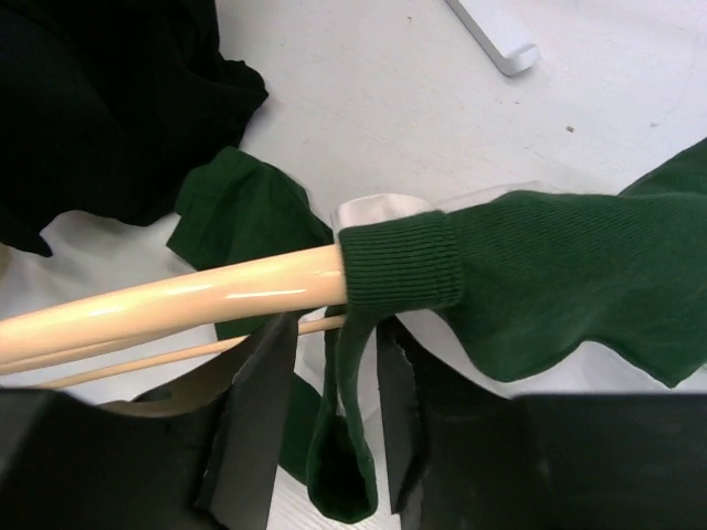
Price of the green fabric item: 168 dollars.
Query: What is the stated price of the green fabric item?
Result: The stated price of the green fabric item is 168 dollars.
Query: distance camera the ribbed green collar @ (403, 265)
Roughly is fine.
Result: The depth is 115 mm.
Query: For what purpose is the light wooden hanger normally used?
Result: Hanging up clothes
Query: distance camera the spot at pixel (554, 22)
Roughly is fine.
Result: Roughly 440 mm.
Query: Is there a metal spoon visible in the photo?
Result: No, there is no metal spoon visible in the photo.
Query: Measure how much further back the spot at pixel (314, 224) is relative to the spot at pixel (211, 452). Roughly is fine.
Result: 332 mm behind.
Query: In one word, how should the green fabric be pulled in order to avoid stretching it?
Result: Gently
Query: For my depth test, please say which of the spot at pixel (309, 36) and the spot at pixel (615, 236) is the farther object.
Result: The spot at pixel (309, 36), it's more distant.
